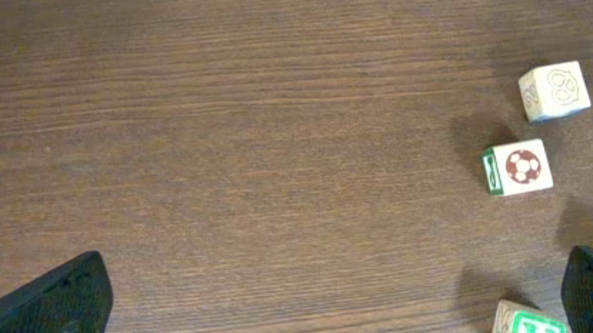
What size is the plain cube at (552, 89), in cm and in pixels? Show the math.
Real size ≈ 3.3 cm
Endpoints: (546, 66), (561, 117)
Apparent size = √((561 − 546)² + (117 − 66)²) = 53 px
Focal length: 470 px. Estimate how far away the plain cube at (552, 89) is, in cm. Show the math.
Distance from the camera = focal length × real size ÷ apparent size = 470 × 3.3 ÷ 53 = 29.3 cm
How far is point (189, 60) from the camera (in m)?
0.34
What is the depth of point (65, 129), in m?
0.33
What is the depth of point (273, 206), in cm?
31.1
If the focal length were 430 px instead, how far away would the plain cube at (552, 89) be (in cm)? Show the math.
Distance from the camera = focal length × real size ÷ apparent size = 430 × 3.3 ÷ 53 = 26.8 cm
